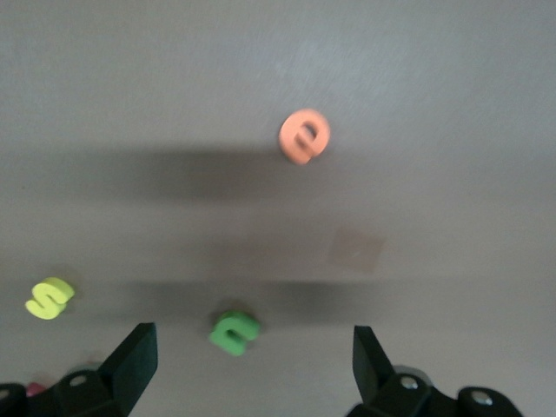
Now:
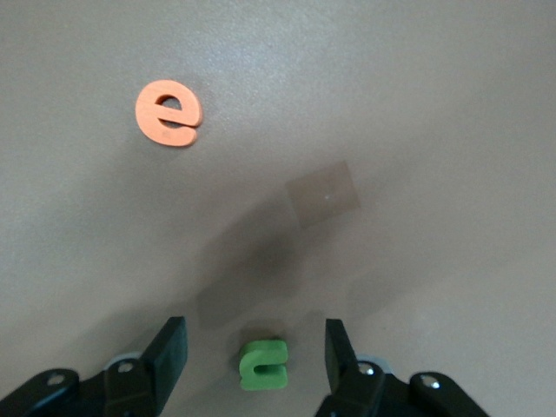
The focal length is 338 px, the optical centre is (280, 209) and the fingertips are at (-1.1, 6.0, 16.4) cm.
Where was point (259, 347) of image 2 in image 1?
[240, 318]
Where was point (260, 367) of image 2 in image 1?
[232, 332]
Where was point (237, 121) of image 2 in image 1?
[341, 168]
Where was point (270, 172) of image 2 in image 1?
[335, 213]
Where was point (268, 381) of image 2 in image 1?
[229, 344]
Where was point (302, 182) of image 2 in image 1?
[349, 234]
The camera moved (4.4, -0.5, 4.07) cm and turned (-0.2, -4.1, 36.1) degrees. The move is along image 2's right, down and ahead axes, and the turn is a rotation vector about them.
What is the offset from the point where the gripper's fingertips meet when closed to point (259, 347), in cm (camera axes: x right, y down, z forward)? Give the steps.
In image 1: (240, 318)
Lens distortion: small
Corrected for the turn = (240, 318) rotated by (0.2, 4.1, -36.1) degrees = (334, 312)
Disparity in x = 334 - 259 = 75 px
Pixels from centre = 334 - 280 = 54 px
Depth = (focal length * move right - pixels from centre * move ahead) / disparity = (338 * 4.4 - 54 * 4.07) / 75 = (1487.2 - 219.78) / 75 = 1267.42 / 75 = 16.9 cm
Right of the camera = (x - centre x) * depth / focal length = (259 - 280) * 16.9 / 338 = -1.0 cm
Down from the camera = (y - centre y) * depth / focal length = (347 - 209) * 16.9 / 338 = 6.9 cm
From the fingertips = (right, down, depth) - fingertips = (-1.0, 6.9, 16.9) - (-1.1, 6.0, 16.4) = (0.1, 0.9, 0.5) cm
If I closed now, would that point be between the fingertips? maybe
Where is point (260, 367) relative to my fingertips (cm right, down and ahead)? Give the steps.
In image 1: (232, 332)
Lens distortion: small
Corrected for the turn = (232, 332) rotated by (0.2, 4.1, -36.1) degrees = (336, 328)
Disparity in x = 336 - 260 = 76 px
Pixels from centre = 336 - 280 = 56 px
Depth = (focal length * move right - pixels from centre * move ahead) / disparity = (338 * 4.4 - 56 * 4.07) / 76 = (1487.2 - 227.92) / 76 = 1259.28 / 76 = 16.6 cm
Right of the camera = (x - centre x) * depth / focal length = (260 - 280) * 16.6 / 338 = -1.0 cm
Down from the camera = (y - centre y) * depth / focal length = (367 - 209) * 16.6 / 338 = 7.8 cm
From the fingertips = (right, down, depth) - fingertips = (-1.0, 7.8, 16.6) - (-1.1, 6.0, 16.4) = (0.1, 1.8, 0.2) cm
If I closed now, would that point be between the fingertips? no
